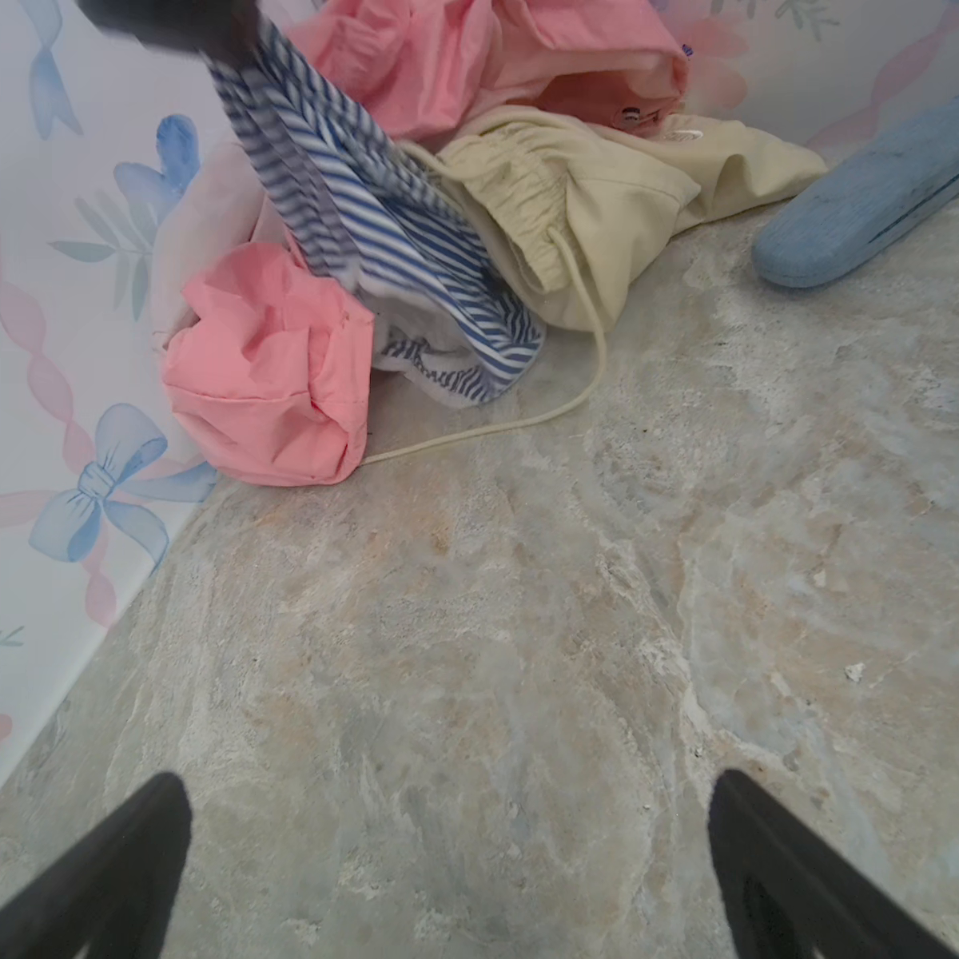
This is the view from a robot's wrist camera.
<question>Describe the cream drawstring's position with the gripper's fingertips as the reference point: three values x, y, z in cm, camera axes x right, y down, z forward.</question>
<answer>(8.3, -19.6, 27.2)</answer>
